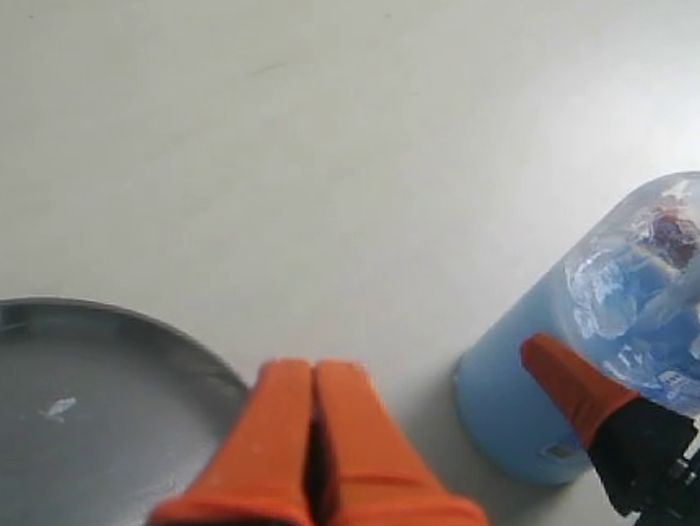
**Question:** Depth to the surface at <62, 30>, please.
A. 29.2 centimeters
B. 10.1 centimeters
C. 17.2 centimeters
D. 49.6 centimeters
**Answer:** D

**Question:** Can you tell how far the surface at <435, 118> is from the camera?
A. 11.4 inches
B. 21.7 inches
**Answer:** B

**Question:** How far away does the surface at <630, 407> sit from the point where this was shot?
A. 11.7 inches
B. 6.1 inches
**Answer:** A

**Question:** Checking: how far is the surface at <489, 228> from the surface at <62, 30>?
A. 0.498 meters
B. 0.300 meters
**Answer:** B

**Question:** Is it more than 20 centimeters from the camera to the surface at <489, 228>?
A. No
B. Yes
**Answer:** B

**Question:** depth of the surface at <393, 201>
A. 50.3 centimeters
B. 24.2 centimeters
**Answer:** A

